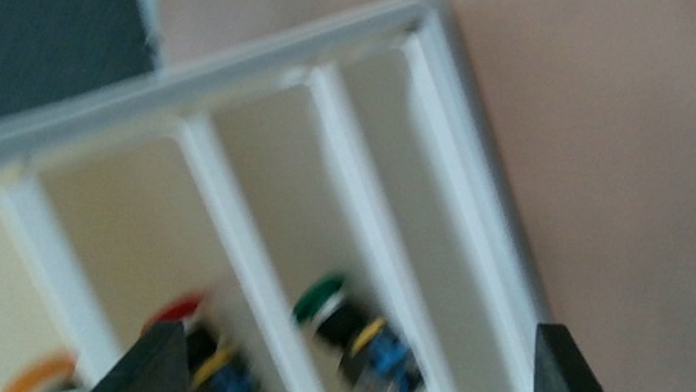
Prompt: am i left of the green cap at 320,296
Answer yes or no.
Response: No

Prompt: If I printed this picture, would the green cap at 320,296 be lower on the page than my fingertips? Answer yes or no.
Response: No

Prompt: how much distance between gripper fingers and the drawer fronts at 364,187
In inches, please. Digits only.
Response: 5.3

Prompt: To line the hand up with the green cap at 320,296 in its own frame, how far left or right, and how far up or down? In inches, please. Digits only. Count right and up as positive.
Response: [-1.3, -1.7]

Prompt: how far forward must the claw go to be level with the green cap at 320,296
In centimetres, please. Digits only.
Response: 16.2

